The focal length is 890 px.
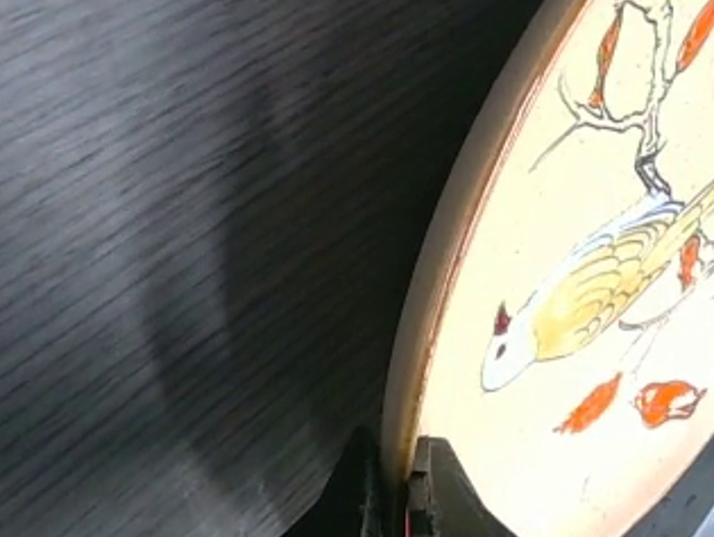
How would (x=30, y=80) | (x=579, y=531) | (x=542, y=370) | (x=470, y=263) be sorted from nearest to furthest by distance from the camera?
(x=30, y=80) → (x=470, y=263) → (x=542, y=370) → (x=579, y=531)

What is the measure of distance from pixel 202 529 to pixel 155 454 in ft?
0.069

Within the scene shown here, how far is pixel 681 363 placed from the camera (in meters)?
0.237

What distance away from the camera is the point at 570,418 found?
0.680ft

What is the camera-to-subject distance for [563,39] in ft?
0.412

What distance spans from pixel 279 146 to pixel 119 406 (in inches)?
1.64

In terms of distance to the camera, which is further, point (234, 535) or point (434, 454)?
point (234, 535)

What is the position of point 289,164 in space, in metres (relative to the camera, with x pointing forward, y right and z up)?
(0.128, -0.009, 0.014)

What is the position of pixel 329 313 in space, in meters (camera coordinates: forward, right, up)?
(0.148, -0.004, -0.008)

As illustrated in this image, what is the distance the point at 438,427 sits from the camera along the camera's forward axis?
0.528ft

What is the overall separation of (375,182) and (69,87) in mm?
57

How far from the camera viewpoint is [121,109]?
0.105 m

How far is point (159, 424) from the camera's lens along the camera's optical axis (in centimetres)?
12.7

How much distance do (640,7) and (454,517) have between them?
93 mm

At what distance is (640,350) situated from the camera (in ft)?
0.710

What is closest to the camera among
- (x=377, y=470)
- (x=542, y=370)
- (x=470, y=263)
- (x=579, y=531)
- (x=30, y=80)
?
(x=30, y=80)

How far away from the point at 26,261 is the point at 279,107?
0.130 ft

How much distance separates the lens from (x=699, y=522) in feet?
1.394

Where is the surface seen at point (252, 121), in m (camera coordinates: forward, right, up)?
(0.120, -0.014, 0.019)

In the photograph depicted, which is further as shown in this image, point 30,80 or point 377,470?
point 377,470

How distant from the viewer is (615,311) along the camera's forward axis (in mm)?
196
